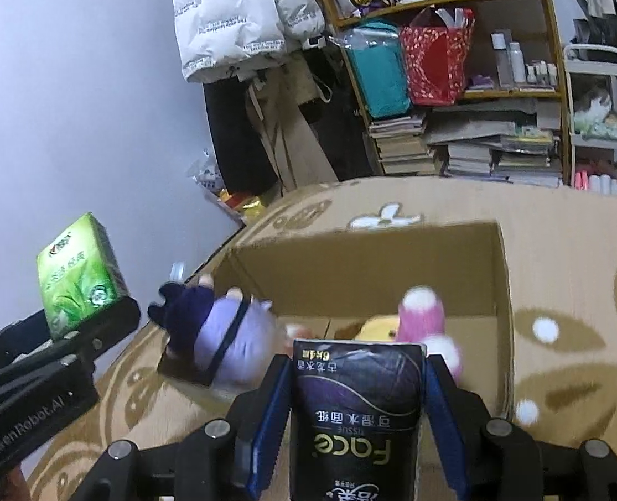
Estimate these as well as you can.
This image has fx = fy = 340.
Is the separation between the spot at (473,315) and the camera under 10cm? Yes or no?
No.
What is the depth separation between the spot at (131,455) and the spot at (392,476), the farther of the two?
From the camera, the spot at (392,476) is more distant than the spot at (131,455) by 2.6cm.
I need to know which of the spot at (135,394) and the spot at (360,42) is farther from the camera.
Between the spot at (360,42) and the spot at (135,394), the one that lies farther from the camera is the spot at (360,42).
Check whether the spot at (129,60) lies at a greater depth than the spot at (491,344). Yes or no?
Yes.
